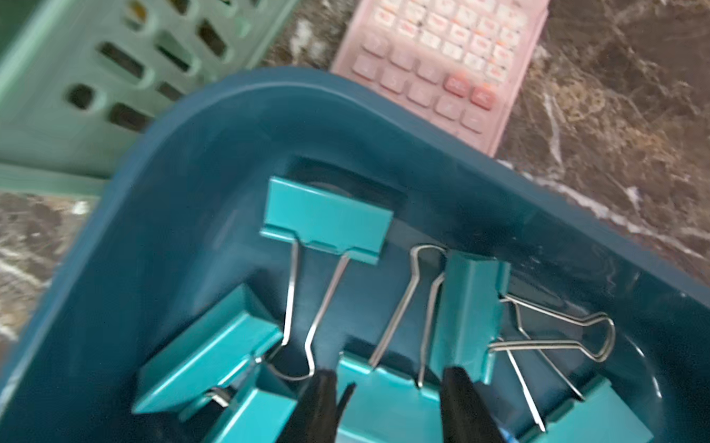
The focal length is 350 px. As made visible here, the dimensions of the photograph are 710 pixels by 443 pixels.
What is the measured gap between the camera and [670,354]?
153 mm

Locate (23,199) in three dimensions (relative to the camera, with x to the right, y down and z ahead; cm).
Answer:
(-14.2, -1.0, 16.5)

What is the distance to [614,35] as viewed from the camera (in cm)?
16.5

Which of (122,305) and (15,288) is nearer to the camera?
(122,305)

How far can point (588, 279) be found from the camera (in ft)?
0.46

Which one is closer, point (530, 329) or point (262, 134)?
point (262, 134)

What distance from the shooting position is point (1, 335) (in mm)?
166

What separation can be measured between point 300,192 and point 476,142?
0.08m

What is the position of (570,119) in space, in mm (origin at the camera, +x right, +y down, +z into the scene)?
(108, -48, 165)

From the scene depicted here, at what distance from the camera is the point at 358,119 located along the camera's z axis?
0.11 m

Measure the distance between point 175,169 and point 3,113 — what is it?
3.8 cm

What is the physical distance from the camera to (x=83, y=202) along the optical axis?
165mm

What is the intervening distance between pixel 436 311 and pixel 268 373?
0.07m

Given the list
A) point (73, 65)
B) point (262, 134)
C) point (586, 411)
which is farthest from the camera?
point (586, 411)

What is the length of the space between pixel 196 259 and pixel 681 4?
0.877ft

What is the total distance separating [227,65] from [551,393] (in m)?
0.20

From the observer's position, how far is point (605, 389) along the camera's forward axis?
15.5 centimetres

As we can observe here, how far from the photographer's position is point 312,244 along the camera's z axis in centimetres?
15.4

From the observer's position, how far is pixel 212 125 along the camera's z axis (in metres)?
0.11

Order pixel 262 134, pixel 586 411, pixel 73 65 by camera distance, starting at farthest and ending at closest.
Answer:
pixel 586 411 > pixel 262 134 > pixel 73 65

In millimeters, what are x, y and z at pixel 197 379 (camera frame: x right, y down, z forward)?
(-60, 56, 149)

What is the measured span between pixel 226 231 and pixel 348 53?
8.9 centimetres
